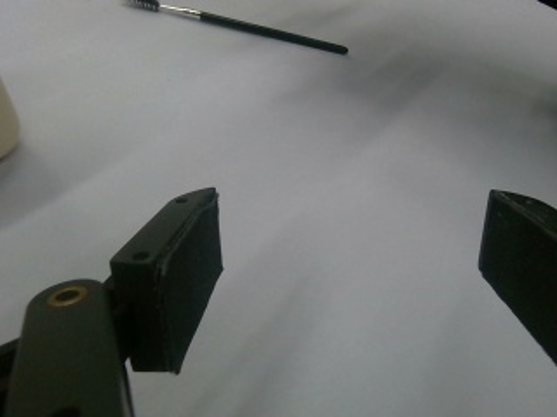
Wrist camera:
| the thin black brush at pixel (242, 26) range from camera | 29.2 cm. |
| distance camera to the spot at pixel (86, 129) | 21.4 cm. |
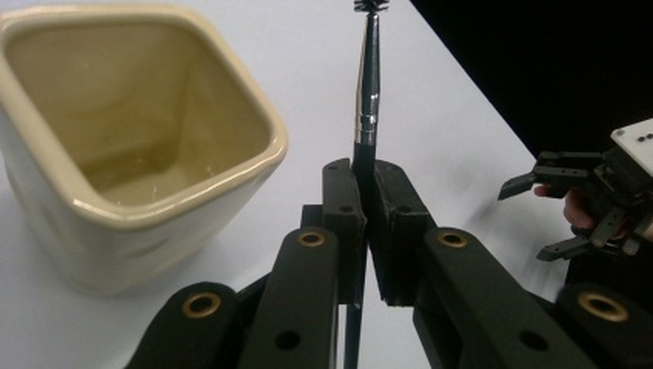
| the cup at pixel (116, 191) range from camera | 19.8 cm. |
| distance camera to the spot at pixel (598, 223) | 32.0 cm. |
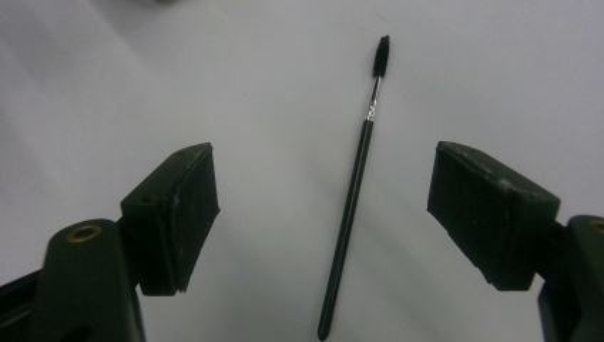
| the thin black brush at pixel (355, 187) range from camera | 16.4 cm. |
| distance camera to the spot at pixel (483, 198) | 8.1 cm. |
